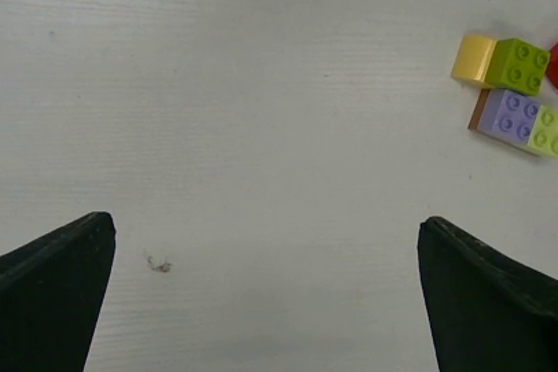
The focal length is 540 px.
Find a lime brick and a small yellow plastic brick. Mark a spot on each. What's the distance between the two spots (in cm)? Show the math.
Lime brick: at (517, 67), depth ~ 35.7 cm
Small yellow plastic brick: at (477, 47), depth ~ 37.8 cm
Difference in the image plane ~ 2.6 cm
Depth difference = 37.8 - 35.7 = 2.1 cm
Straight-line distance = sqrt(difference in the image plane**2 + depth difference**2) = sqrt(2.6**2 + 2.1**2) = 3.3 cm
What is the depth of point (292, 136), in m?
0.367
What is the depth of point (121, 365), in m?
0.356
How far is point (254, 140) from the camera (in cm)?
36.1
